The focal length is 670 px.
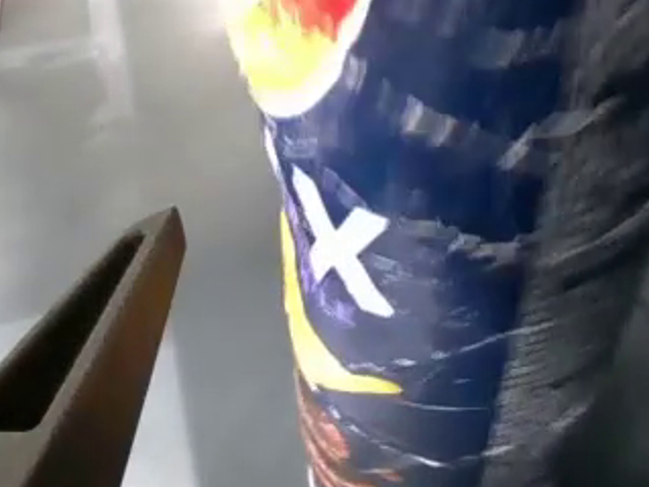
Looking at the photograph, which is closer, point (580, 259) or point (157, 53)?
point (580, 259)

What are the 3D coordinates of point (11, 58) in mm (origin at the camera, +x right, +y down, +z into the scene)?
(-154, -92, 348)

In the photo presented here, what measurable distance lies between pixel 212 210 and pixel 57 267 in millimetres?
59

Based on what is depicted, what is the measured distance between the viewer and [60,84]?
329 millimetres

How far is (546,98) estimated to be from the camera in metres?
0.057

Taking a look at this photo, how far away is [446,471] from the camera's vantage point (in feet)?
0.365

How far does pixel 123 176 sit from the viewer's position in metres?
0.282

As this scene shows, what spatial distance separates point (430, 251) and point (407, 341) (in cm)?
1.8

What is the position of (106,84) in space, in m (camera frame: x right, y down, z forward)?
(-0.101, -0.075, 0.325)

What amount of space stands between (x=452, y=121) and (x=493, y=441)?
63 mm

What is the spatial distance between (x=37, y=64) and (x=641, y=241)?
33.0cm

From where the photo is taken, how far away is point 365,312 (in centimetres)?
8.5

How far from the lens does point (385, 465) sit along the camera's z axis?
0.380 ft

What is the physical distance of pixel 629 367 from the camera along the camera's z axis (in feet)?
0.646

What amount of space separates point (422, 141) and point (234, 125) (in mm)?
243

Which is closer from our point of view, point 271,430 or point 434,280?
point 434,280

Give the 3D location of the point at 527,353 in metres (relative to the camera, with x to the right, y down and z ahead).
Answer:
(0.027, 0.015, 0.086)

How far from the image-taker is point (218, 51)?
33.6cm

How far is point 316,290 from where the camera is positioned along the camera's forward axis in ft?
0.297

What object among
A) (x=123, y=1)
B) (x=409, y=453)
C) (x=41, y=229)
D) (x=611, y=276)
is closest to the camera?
(x=611, y=276)

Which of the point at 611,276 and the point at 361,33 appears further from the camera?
the point at 611,276

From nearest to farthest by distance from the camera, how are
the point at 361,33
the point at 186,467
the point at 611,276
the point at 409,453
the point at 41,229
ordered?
the point at 361,33 < the point at 611,276 < the point at 409,453 < the point at 186,467 < the point at 41,229

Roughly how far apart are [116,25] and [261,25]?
0.323 meters
